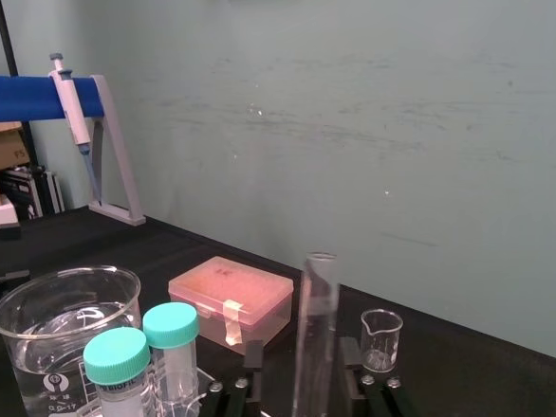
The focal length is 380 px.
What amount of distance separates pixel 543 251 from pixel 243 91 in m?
0.69

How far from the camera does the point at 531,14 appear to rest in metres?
0.54

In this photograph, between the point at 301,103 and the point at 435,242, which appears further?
the point at 301,103

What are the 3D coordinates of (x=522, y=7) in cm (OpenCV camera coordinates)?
(35.3, -29.1, 54.4)

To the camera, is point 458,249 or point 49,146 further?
point 49,146

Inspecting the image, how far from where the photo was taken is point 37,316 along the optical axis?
27.7 cm

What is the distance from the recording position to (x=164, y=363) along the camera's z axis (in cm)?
23.1

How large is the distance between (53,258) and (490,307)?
2.496 feet

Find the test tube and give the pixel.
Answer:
(316, 339)

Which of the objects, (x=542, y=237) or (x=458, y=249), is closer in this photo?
(x=542, y=237)

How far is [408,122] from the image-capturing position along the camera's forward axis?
2.238 ft

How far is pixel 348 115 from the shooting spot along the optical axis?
2.457 feet

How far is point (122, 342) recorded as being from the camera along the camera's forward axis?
0.21 meters

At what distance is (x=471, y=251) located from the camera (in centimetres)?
67.2

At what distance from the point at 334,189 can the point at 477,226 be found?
290mm

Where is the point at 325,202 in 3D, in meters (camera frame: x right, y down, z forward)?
(0.107, -0.013, 0.838)

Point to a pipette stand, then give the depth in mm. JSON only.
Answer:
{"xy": [76, 102], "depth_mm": 622}

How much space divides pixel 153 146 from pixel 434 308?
2.992ft

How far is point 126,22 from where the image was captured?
3.570ft
